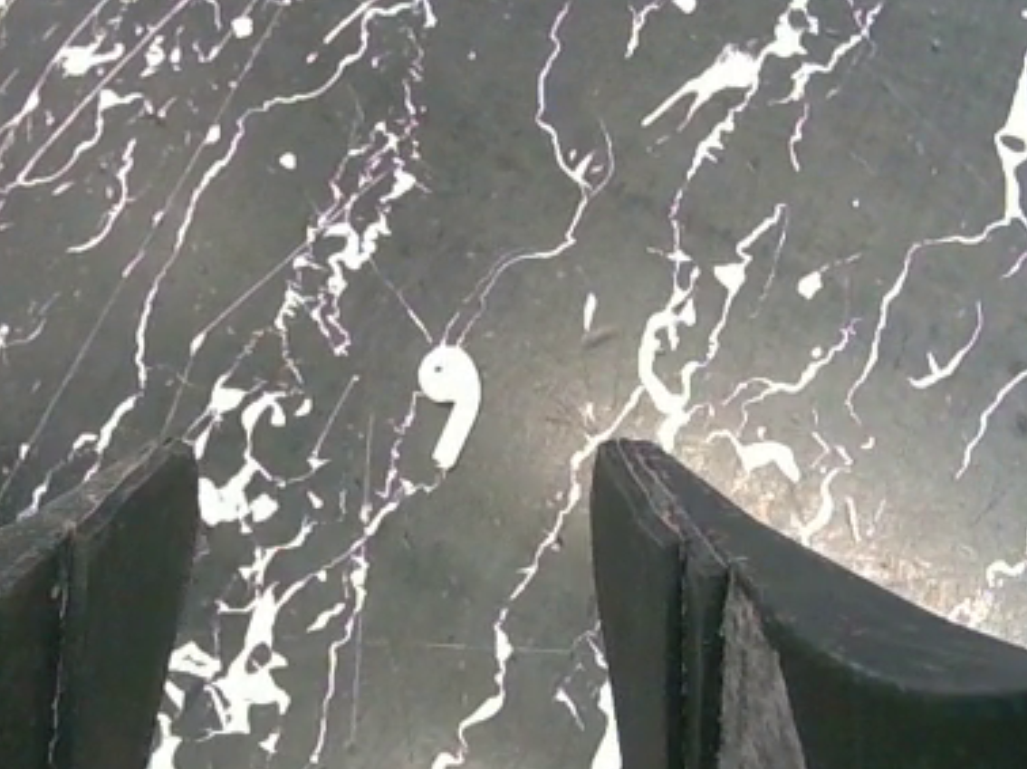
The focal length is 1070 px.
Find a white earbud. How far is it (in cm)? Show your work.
Location: (444, 370)
Endpoints: (449, 346), (449, 468)
Size in the image = 468 − 346 = 122 px
True size ≈ 3.4 cm
Distance = focal length × true size / size in the image = 1070 × 3.4 / 122 = 29.8 cm
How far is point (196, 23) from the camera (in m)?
0.339
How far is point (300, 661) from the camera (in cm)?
29.4
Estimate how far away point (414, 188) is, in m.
0.315
